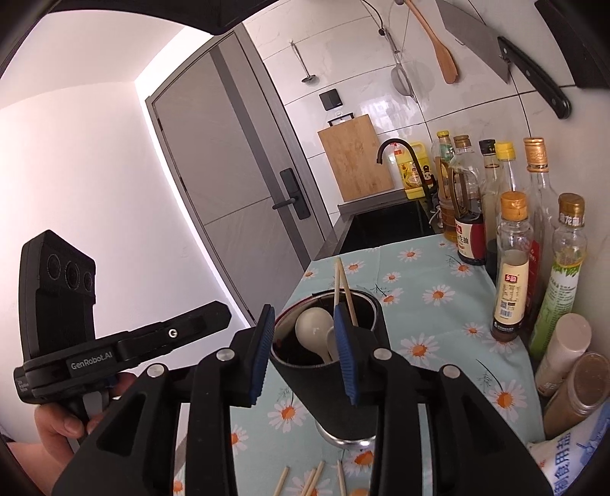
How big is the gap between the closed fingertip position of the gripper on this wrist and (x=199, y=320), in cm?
6.5

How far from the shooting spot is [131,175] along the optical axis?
114.0 centimetres

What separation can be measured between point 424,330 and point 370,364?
0.304 m

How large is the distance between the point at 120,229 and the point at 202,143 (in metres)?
0.715

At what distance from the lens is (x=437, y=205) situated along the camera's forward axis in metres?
0.689

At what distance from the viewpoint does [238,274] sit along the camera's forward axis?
1600 millimetres

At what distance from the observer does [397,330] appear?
0.346 m

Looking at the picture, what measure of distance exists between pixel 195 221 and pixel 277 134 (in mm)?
840

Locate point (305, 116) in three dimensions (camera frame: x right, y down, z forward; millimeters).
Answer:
(13, -643, 971)

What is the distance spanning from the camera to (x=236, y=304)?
1.757 m

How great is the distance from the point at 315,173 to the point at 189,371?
3.670 ft

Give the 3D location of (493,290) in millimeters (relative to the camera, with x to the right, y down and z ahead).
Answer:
(333, 65, 305)

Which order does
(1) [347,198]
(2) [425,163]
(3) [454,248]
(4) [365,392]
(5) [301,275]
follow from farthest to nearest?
(5) [301,275]
(1) [347,198]
(2) [425,163]
(3) [454,248]
(4) [365,392]

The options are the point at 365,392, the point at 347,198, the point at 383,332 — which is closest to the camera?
the point at 365,392

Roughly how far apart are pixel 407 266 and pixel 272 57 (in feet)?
3.721

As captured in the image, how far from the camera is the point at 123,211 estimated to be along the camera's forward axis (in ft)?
3.559

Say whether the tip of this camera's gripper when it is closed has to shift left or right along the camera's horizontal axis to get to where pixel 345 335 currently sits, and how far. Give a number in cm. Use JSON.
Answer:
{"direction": "right", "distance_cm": 1.8}

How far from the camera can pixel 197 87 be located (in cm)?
104.0

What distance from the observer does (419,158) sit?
826mm

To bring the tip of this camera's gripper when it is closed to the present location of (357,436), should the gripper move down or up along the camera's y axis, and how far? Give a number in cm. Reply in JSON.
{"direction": "down", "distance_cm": 16.5}

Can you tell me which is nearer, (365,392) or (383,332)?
(365,392)

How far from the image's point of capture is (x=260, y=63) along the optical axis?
0.890 metres

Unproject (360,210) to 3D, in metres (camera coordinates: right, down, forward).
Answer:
(0.267, -0.199, 1.053)

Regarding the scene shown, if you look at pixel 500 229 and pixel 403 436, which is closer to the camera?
pixel 403 436

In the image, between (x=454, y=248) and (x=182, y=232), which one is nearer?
(x=454, y=248)

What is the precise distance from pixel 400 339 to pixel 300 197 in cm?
97.3

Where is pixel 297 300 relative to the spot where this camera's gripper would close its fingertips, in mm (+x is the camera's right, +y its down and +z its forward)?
(-12, 77, 431)
